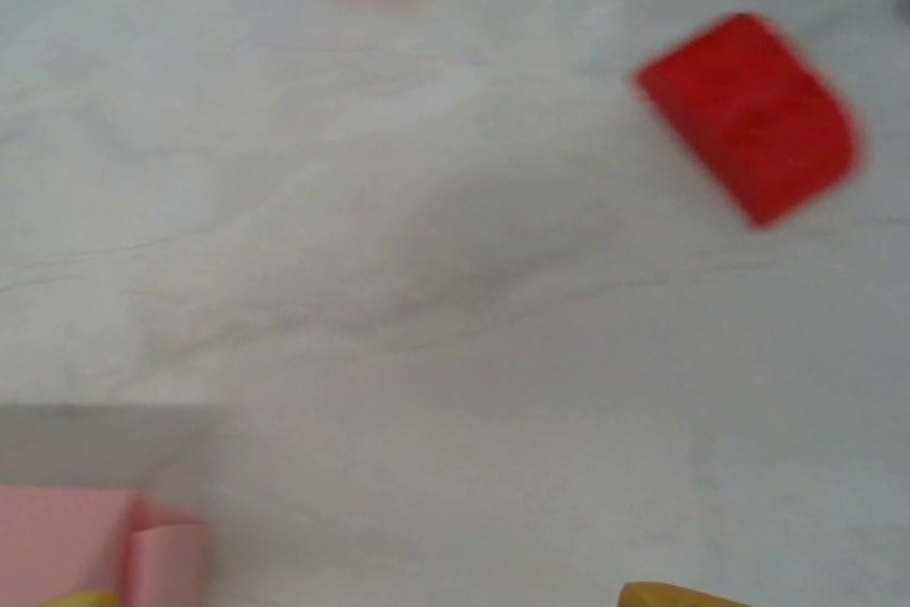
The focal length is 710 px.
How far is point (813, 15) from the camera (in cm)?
22.0
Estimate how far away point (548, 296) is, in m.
0.216
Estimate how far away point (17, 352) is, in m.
0.245
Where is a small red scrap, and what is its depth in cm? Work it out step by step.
Pixel: (760, 120)
Edge pixels: (694, 40), (821, 191)
Span in pixels = √((821 − 694)² + (191 − 40)²) = 197 px
Actual span ≈ 5.7 cm
Distance = focal length × actual span ÷ span in pixels = 710 × 5.7 ÷ 197 = 20.5 cm
